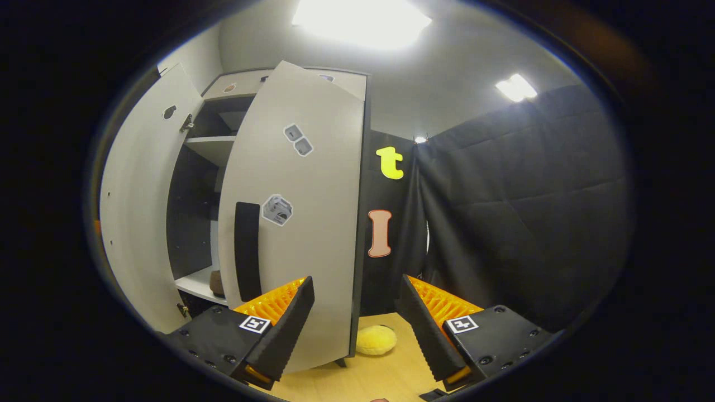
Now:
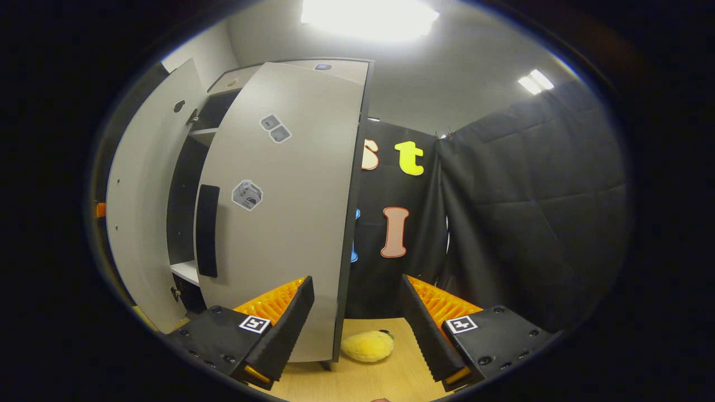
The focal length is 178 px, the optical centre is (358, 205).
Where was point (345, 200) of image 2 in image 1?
[356, 209]
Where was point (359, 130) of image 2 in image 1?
[364, 143]
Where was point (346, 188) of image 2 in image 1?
[357, 199]
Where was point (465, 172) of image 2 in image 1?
[442, 176]
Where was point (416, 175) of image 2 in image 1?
[396, 179]
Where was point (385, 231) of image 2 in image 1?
[371, 232]
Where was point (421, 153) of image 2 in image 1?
[401, 158]
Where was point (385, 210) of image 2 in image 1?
[370, 213]
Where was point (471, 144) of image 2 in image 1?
[448, 150]
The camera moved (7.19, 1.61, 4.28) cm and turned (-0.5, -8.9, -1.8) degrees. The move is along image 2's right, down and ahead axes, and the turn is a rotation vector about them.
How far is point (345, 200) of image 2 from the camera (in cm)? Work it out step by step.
Same point in image 1: (356, 209)
Lens distortion: small
Without the rotation = (356, 209) rotated by (0.5, 8.9, 1.8) degrees = (384, 208)
Parallax in x = 384 - 345 = 39 px
Pixels from centre = 384 - 358 = 26 px
Depth = (focal length * move right - pixels from centre * move ahead) / parallax = (178 * 7.19 - 26 * 4.28) / 39 = (1279.82 - 111.28) / 39 = 1168.54 / 39 = 30.0 cm
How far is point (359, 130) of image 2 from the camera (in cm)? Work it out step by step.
Same point in image 1: (364, 143)
Lens distortion: too large to triangulate
Depth ≈ 31.6 cm
